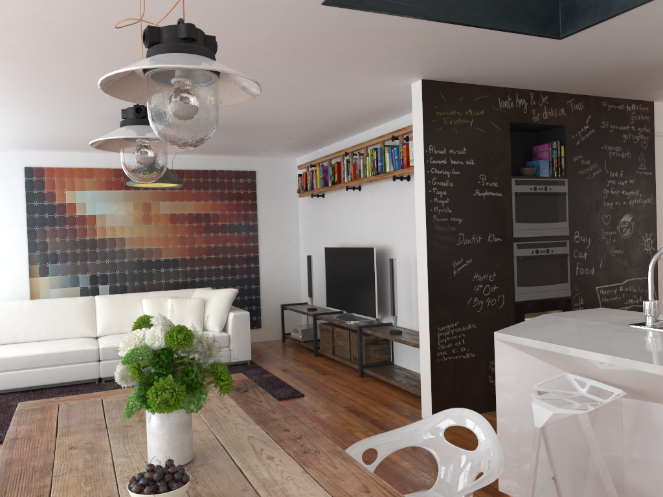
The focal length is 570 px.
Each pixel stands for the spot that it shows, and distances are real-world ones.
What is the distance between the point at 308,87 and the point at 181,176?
3.56m

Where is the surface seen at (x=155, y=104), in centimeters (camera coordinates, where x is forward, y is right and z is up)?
(129, -40, 32)

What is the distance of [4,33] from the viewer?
3.00m

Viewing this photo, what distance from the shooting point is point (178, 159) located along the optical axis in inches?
290

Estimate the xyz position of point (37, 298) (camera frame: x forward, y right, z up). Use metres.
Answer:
(6.70, -3.43, -0.59)

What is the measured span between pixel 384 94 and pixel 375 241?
1855 mm

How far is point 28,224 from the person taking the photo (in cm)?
666

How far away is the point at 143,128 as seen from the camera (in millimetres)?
2011

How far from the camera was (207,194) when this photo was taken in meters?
7.51

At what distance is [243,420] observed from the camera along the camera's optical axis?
2070mm

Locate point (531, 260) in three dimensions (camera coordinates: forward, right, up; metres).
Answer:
(4.57, 1.59, -0.10)

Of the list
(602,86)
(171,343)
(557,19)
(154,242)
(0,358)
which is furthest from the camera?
(154,242)

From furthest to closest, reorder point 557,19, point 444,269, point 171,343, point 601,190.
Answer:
point 601,190, point 444,269, point 557,19, point 171,343

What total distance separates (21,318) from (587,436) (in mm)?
5609

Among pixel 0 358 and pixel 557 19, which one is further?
pixel 0 358

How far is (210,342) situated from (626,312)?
2.51 m

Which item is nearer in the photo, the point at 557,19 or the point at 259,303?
the point at 557,19

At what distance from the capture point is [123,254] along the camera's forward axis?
7.08 m

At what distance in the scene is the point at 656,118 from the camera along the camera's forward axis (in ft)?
17.0

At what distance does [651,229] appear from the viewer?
5149mm

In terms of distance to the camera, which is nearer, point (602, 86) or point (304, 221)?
point (602, 86)

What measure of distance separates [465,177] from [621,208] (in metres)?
1.67

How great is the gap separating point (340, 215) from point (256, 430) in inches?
195
